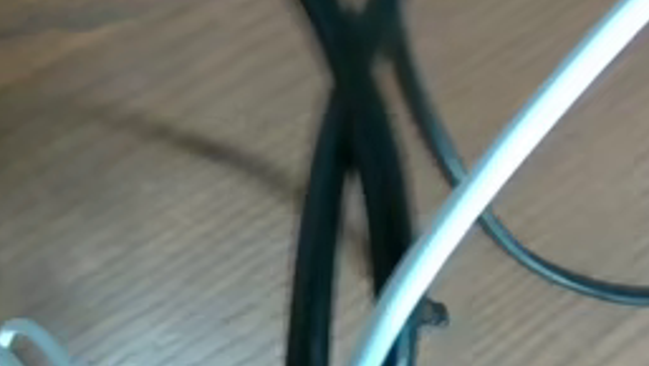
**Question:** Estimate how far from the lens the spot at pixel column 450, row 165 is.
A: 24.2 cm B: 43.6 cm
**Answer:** A

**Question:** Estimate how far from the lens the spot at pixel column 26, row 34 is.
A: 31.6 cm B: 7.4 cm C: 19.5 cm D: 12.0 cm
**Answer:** C

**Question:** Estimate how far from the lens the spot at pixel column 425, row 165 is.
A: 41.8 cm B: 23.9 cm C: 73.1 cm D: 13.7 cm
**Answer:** B

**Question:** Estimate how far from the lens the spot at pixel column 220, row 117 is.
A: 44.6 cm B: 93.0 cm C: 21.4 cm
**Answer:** C

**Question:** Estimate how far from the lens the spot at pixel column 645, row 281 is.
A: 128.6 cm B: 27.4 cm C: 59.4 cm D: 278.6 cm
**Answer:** B

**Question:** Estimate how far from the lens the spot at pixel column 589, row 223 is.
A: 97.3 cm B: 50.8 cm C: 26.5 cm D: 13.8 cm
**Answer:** C

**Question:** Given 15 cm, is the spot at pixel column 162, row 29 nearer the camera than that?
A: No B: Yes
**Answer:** A

